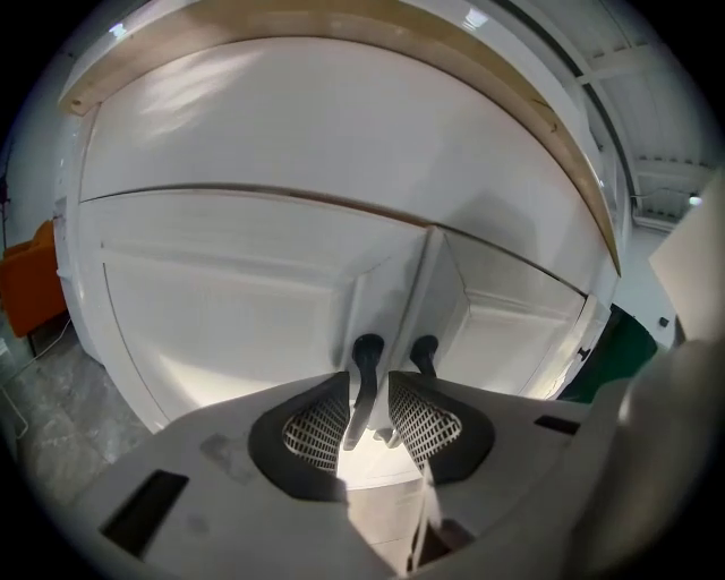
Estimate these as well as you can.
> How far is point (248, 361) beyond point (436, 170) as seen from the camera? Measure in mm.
By about 37 millimetres.
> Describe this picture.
A wide-angle view shows a pale gripper with dark-edged mesh jaws in front of a white cabinet with two dark handles and a wood-coloured top edge.
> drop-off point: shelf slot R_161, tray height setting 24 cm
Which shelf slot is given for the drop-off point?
The drop-off point is shelf slot R_161.
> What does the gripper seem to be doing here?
Reaching for a cabinet door handle
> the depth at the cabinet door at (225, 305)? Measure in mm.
Roughly 87 millimetres.
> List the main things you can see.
White cabinet, dark handles, gripper jaws, orange seat, grey floor
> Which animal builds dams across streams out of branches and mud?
The beaver
